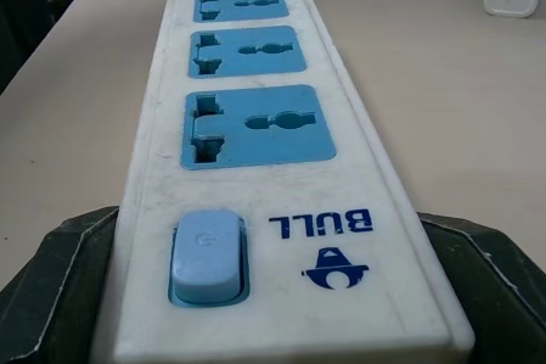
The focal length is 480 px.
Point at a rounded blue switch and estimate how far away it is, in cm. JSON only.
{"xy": [208, 264], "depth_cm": 7.3}
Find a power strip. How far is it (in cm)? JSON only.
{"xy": [277, 291], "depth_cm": 7.1}
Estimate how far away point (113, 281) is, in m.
0.07
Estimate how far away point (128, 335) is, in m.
0.07
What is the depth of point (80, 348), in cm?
6.5
